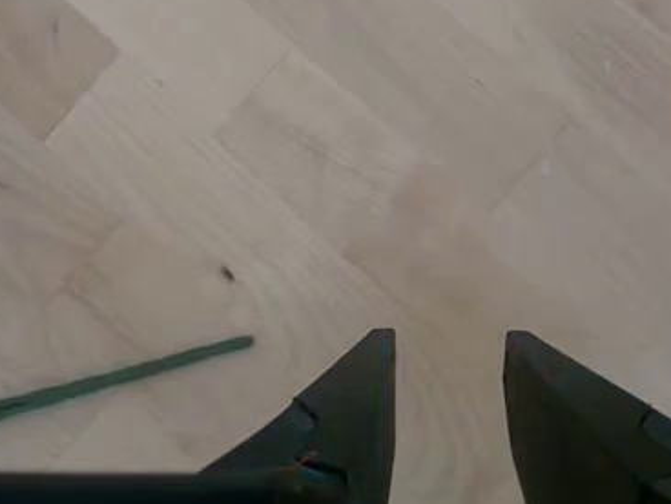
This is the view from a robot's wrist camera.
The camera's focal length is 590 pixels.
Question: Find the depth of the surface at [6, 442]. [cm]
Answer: Around 23.7 centimeters.

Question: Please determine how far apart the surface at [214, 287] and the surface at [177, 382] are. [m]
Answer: Around 0.038 meters.

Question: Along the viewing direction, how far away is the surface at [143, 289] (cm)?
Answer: Around 23.2 centimeters.

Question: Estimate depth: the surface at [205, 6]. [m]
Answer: Around 0.236 meters.

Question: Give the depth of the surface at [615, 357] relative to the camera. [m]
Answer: Around 0.199 meters.

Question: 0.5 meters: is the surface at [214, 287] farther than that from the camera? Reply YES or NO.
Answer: NO.

